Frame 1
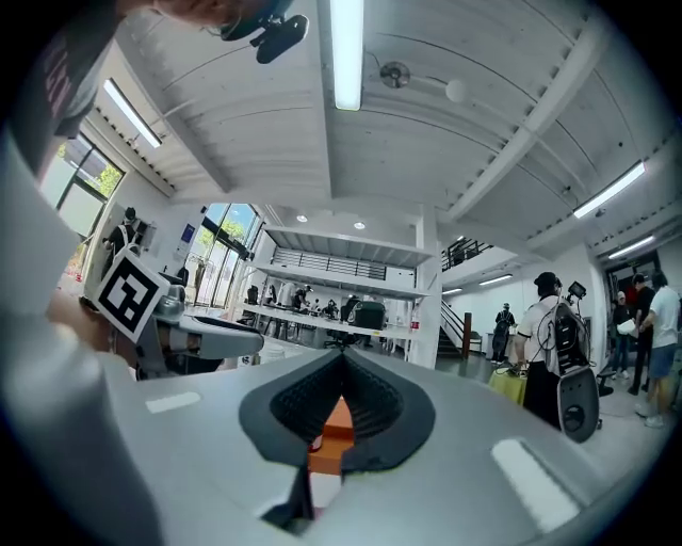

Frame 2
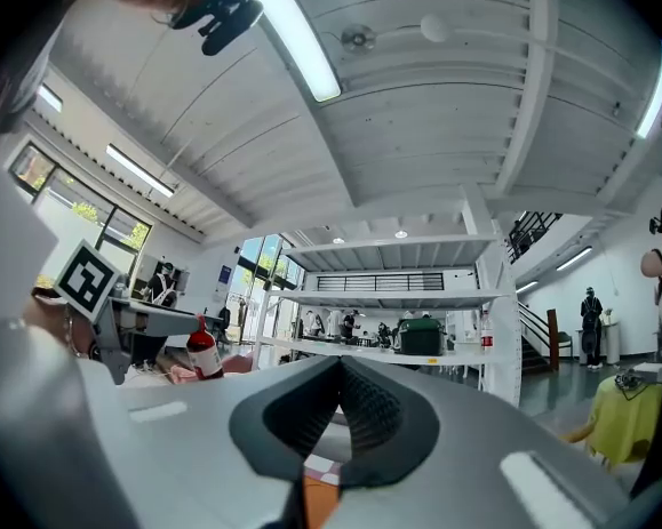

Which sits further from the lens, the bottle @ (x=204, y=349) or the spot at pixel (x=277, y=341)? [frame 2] spot at pixel (x=277, y=341)
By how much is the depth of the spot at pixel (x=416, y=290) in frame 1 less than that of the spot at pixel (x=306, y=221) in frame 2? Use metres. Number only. 1.08
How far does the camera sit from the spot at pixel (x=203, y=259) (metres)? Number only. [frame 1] 4.19
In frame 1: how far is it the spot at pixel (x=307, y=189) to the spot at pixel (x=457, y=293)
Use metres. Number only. 5.89
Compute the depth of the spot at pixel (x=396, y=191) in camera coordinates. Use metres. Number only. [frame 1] 2.10
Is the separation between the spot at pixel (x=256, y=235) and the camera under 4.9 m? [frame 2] yes
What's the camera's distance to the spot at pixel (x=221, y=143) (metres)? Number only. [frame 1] 1.51
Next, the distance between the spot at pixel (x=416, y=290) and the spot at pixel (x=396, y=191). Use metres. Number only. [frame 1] 1.49
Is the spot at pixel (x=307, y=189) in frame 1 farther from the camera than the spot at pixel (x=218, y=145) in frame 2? yes
